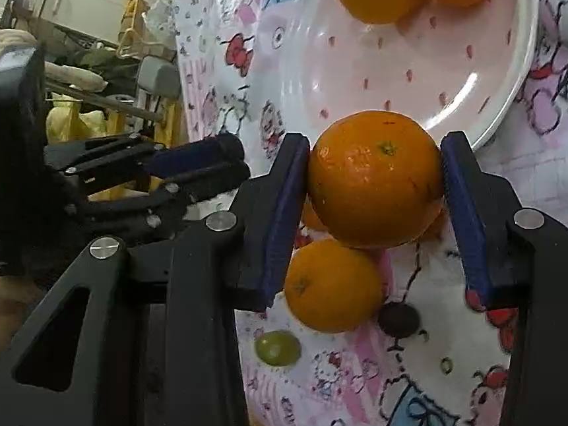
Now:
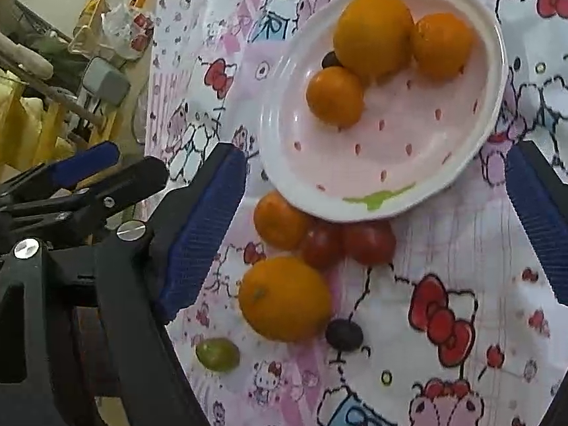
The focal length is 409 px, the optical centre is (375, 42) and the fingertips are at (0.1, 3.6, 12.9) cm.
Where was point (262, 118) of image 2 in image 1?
[284, 89]
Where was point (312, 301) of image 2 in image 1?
[360, 286]
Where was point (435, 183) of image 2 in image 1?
[473, 138]
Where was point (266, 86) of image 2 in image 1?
[283, 53]
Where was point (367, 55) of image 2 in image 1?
out of view
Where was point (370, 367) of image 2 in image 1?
[429, 354]
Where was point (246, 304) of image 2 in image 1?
[291, 294]
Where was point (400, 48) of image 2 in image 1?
out of view
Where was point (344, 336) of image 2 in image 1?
[397, 322]
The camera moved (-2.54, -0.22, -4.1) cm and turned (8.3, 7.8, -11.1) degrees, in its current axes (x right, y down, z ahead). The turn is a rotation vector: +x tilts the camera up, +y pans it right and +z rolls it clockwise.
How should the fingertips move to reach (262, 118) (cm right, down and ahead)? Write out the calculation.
In image 1: (284, 89)
Lens distortion: small
Without the rotation = (284, 89) rotated by (-8.3, -7.8, 11.1) degrees = (206, 128)
Parallax in x = 206 - 262 = -56 px
Pixels from centre = 206 - 375 = -169 px
Depth = (focal length * move right - pixels from centre * move ahead) / parallax = (409 * (-2.54) - (-169) * (-4.1)) / (-56) = (-1038.86 - 692.9) / (-56) = -1731.76 / (-56) = 30.9 cm
Right of the camera ≈ -8.9 cm
Down from the camera ≈ 6.0 cm
From the fingertips = (right, down, depth) - fingertips = (-8.9, 6.0, 30.9) - (0.1, 3.6, 12.9) = (-9.0, 2.4, 18.0) cm
Would the fingertips close on that exact spot? no
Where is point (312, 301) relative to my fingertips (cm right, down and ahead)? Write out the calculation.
In image 1: (360, 286)
Lens distortion: large, but it mostly cancels out here
Without the rotation = (360, 286) rotated by (-8.3, -7.8, 11.1) degrees = (240, 367)
Parallax in x = 240 - 312 = -72 px
Pixels from centre = 240 - 375 = -135 px
Depth = (focal length * move right - pixels from centre * move ahead) / parallax = (409 * (-2.54) - (-135) * (-4.1)) / (-72) = (-1038.86 - 553.5) / (-72) = -1592.36 / (-72) = 22.1 cm
Right of the camera ≈ -4.0 cm
Down from the camera ≈ 16.6 cm
From the fingertips = (right, down, depth) - fingertips = (-4.0, 16.6, 22.1) - (0.1, 3.6, 12.9) = (-4.1, 13.0, 9.2) cm
Would the fingertips close on that exact spot? no
